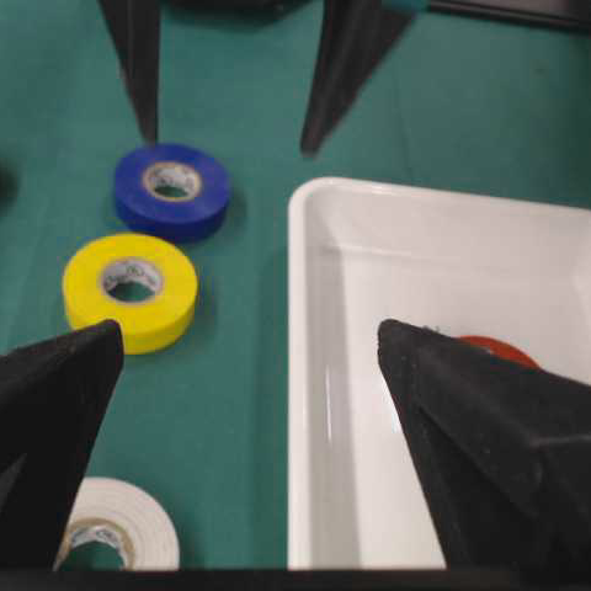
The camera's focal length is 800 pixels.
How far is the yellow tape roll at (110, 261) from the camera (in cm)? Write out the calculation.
Physical size ≈ 7.4 cm
Opposite edges: (69, 261), (191, 319)
Size in pixels = √((191 − 69)² + (319 − 261)²) = 135 px
Depth = focal length × physical size / size in pixels = 800 × 7.4 / 135 = 43.9 cm
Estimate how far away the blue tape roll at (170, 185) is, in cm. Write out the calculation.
Physical size ≈ 7.1 cm
Opposite edges: (114, 174), (225, 207)
Size in pixels = √((225 − 114)² + (207 − 174)²) = 116 px
Depth = focal length × physical size / size in pixels = 800 × 7.1 / 116 = 49.0 cm
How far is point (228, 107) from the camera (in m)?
0.575
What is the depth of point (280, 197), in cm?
52.4
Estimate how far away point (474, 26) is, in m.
0.703
